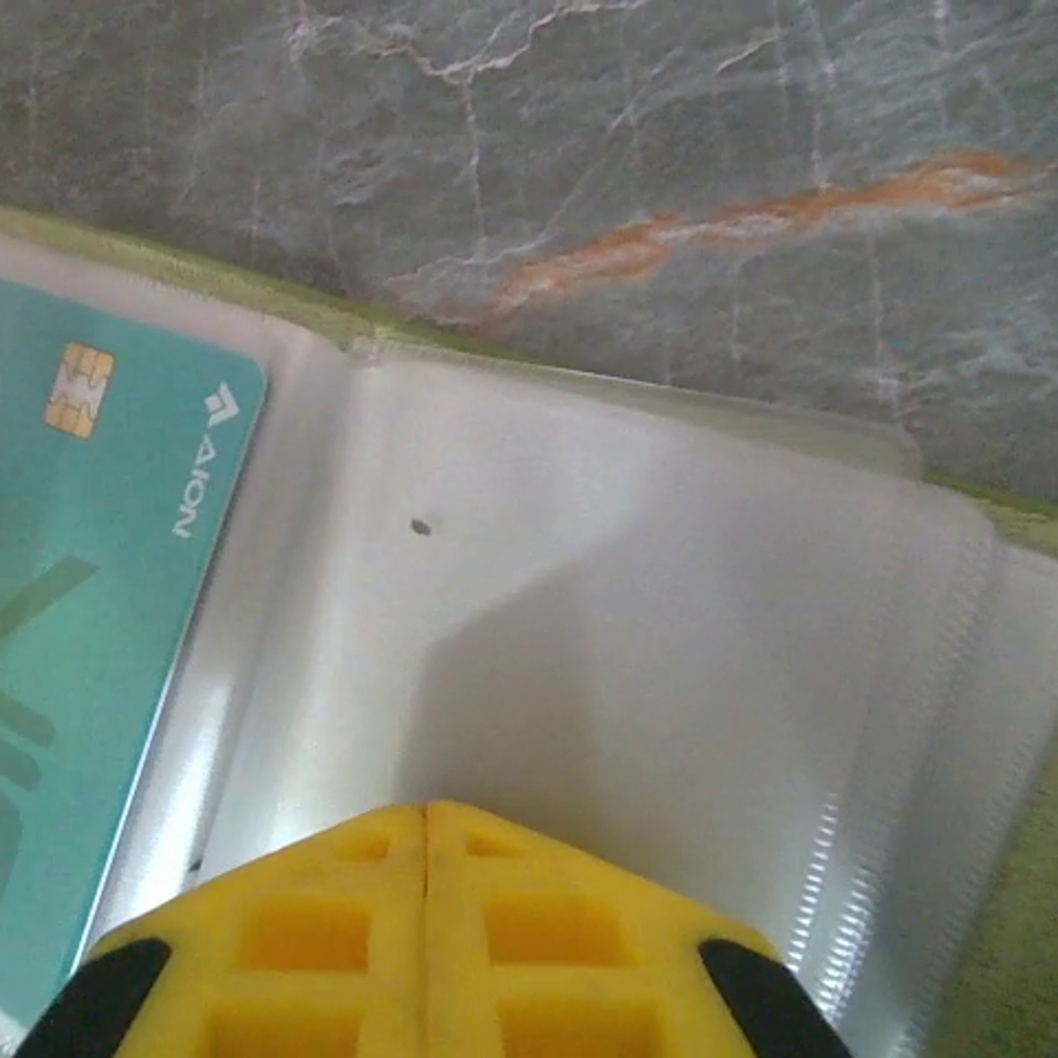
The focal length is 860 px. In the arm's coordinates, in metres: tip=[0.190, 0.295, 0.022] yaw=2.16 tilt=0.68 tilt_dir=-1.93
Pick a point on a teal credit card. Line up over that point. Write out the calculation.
Teal credit card: at (73, 457)
Going straight down, the gripper lands at: (464, 828)
Offset right in the image: about -0.046 m
Offset up in the image: about 0.044 m
Image right, in the arm's axes = (cos(yaw), sin(yaw)) = (cos(2.16), sin(2.16)) = (-0.556, 0.831)
Image up, in the arm's axes = (-sin(yaw), cos(yaw)) = (-0.831, -0.556)
Move = offset right * image right + offset up * image up = -0.046 * (-0.556, 0.831) + 0.044 * (-0.831, -0.556) = (-0.011, -0.063) m
New position = tip + move = (0.190, 0.295) + (-0.011, -0.063) = (0.179, 0.232) m
Length of the move = sqrt((-0.011)^2 + (-0.063)^2) = 0.064 m
Lined up before the move (within 0.02 m)? 0.064 >= 0.02, so no
